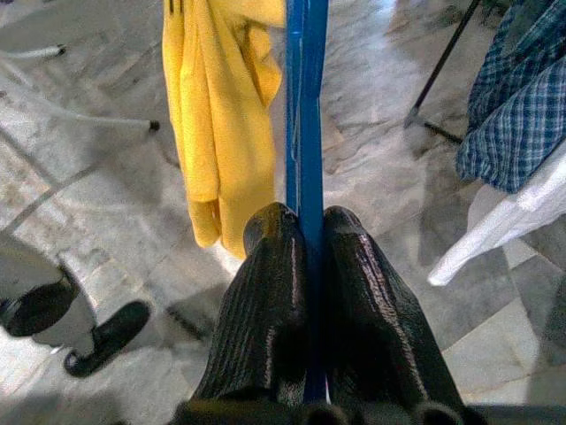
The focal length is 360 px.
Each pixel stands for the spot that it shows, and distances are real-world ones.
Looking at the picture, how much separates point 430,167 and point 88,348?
93.9cm

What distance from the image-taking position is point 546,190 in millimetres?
468

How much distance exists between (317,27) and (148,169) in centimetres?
94.3

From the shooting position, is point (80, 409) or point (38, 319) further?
point (80, 409)

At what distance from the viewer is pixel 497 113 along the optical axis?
0.462 metres

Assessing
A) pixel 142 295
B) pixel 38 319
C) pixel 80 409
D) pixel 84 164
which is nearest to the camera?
pixel 38 319

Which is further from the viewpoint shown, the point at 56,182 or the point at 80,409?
the point at 56,182

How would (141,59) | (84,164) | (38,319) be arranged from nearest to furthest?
(38,319), (84,164), (141,59)

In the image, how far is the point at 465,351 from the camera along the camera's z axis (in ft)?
2.598

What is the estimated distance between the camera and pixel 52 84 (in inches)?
42.09

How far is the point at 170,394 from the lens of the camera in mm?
709

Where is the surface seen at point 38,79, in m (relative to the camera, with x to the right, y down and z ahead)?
(-0.740, -0.400, 1.075)

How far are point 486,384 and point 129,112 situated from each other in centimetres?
113.1

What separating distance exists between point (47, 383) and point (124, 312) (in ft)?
0.607

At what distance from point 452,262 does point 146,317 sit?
647 millimetres

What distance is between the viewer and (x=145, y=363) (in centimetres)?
73.3

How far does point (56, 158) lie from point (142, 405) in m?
0.668

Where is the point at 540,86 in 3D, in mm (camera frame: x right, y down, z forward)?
(292, -142, 403)

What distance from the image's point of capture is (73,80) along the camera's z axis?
1.082m

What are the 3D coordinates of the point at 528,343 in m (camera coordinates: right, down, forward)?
(0.555, 0.299, 0.809)

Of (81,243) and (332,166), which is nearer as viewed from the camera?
(81,243)

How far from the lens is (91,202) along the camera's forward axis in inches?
35.37

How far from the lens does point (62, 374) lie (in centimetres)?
71.4
